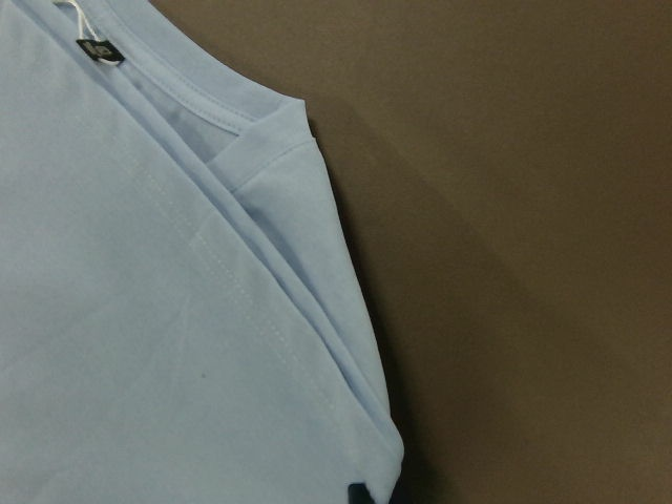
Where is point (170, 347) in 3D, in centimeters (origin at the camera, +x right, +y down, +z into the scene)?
(-7.2, 4.2, 20.9)

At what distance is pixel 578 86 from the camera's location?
18.7 cm

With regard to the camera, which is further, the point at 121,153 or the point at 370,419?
the point at 121,153

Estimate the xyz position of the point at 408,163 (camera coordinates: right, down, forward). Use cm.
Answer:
(2.9, -3.5, 19.7)

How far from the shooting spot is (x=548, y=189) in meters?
0.19

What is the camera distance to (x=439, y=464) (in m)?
0.19

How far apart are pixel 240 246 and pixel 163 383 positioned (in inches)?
2.78

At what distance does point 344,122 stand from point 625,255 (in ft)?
0.40

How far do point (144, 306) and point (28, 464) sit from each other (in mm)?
92

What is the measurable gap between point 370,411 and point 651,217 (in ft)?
0.42

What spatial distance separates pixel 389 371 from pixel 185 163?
122 mm

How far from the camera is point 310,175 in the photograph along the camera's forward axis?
20.1 centimetres

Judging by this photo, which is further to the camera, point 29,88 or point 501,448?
point 29,88

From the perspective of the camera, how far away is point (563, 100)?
7.38 inches

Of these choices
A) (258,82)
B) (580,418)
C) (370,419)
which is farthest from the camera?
(258,82)

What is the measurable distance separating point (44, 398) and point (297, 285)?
0.13 meters

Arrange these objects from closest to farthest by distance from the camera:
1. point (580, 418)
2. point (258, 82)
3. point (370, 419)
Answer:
point (370, 419), point (580, 418), point (258, 82)

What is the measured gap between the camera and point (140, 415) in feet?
0.70

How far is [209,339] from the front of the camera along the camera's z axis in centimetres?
20.4

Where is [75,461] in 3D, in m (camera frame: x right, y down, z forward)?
(-0.117, 0.094, 0.216)

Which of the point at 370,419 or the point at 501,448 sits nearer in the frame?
the point at 370,419

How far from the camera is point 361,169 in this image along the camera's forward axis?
0.20m

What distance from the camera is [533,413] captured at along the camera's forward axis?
0.616ft
